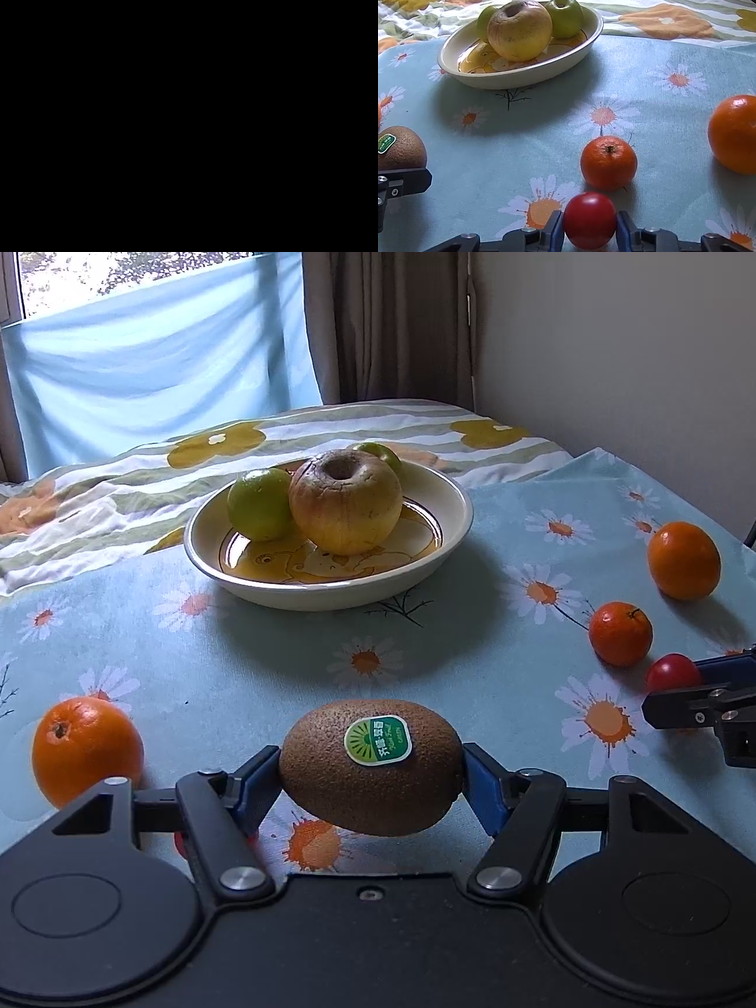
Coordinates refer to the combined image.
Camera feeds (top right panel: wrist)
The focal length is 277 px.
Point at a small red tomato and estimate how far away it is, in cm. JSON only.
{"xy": [590, 220], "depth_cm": 12.9}
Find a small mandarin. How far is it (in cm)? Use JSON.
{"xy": [608, 163], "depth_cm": 17.4}
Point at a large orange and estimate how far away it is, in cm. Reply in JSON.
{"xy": [746, 134], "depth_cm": 16.3}
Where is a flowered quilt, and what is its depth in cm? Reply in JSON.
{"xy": [658, 5], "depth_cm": 80.9}
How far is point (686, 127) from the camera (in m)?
0.224
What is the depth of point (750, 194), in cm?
17.7
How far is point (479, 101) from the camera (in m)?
0.263
